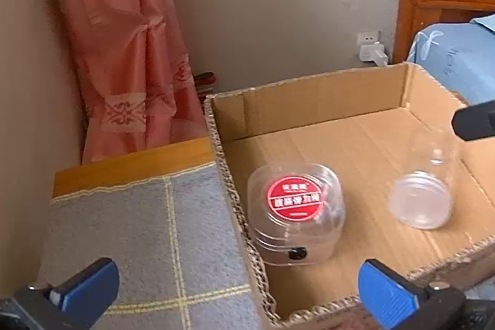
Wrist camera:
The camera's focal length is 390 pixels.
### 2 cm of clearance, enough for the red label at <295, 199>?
no

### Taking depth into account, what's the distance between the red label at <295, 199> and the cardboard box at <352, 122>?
18.8 cm

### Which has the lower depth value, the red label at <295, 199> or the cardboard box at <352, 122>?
the red label

